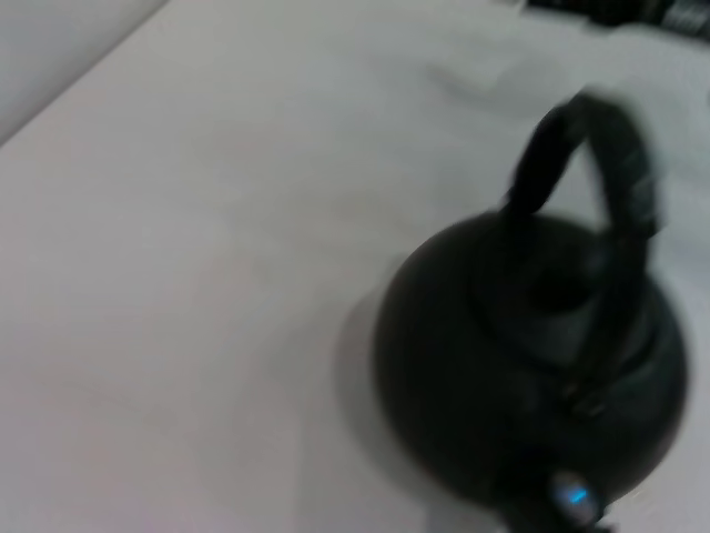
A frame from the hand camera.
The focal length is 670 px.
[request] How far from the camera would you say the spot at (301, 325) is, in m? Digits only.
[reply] 0.33
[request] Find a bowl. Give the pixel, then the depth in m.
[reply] Bowl not visible
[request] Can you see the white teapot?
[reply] No
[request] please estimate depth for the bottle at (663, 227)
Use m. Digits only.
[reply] Not found
